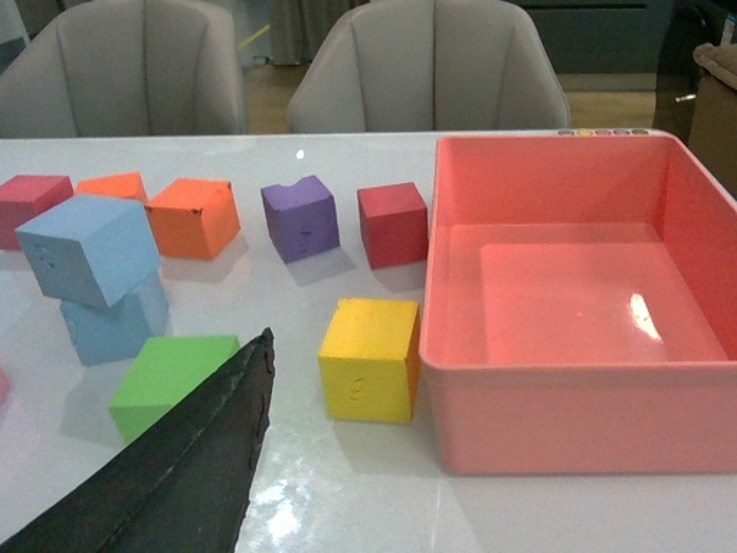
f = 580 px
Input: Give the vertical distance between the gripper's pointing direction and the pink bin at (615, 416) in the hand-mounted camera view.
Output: Down: 0.196 metres.
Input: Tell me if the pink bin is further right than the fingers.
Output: Yes.
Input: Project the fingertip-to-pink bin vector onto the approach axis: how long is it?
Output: 0.151 metres.
